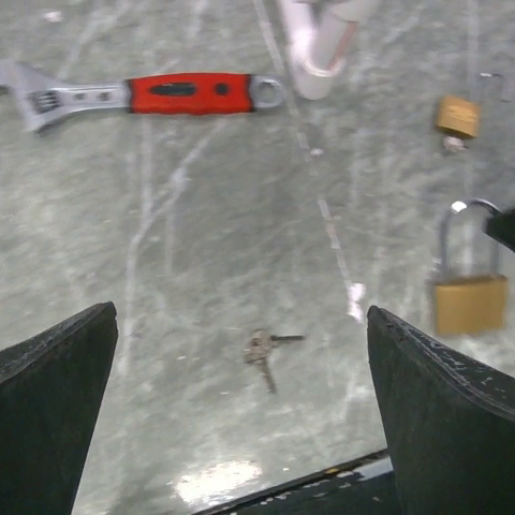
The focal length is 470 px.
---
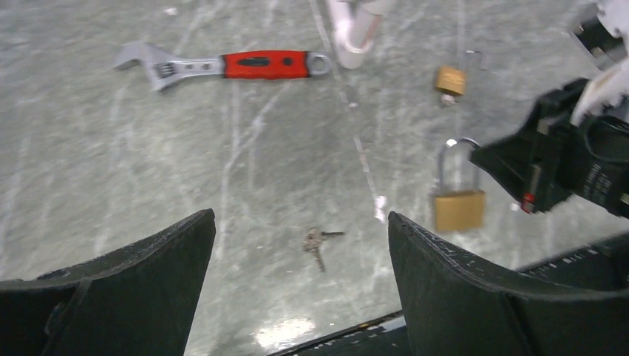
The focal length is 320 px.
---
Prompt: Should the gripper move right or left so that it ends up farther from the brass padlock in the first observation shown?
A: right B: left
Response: B

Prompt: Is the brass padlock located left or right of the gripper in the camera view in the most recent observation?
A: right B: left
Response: A

